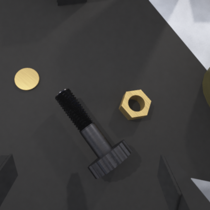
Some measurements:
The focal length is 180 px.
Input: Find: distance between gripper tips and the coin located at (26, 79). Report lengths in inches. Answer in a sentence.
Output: Distance from the claw tips to the coin located at (26, 79) is estimated at 4.7 inches.
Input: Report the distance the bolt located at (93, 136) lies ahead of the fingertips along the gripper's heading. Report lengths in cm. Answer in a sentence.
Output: To be level with the bolt located at (93, 136), the gripper must still advance 4.7 centimeters.
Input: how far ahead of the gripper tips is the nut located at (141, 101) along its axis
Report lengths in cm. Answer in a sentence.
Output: Ignoring sideways offset, the nut located at (141, 101) is ahead of the fingertips along the gripper's axis by 9.0 centimeters.
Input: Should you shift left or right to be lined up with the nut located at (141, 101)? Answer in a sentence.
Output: The nut located at (141, 101) is positioned to the gripper's right.
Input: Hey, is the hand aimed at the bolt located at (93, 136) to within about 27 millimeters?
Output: Yep
